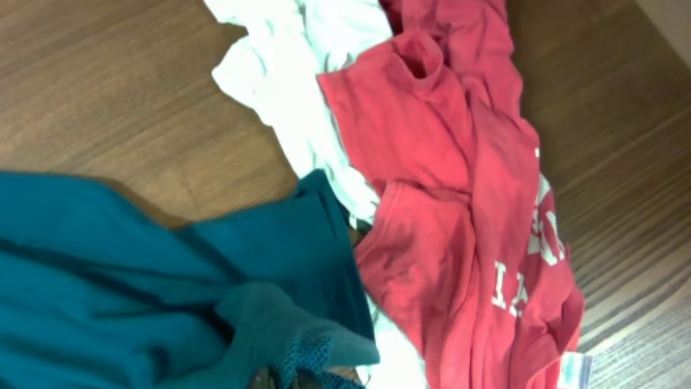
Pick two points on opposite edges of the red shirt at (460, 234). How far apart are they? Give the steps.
Real span ≈ 17.3 cm
Endpoints: (357, 262), (552, 210)
Span in pixels = sqrt((552 - 357)^2 + (262 - 210)^2) = 202 px
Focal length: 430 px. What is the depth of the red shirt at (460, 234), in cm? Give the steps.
Depth = focal length * real span / span in pixels = 430 * 17.3 / 202 = 36.8 cm
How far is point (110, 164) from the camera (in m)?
0.436
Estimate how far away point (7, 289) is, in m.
0.402
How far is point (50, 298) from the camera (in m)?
0.397
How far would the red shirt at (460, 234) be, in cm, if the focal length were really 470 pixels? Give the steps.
Depth = focal length * real span / span in pixels = 470 * 17.3 / 202 = 40.3 cm
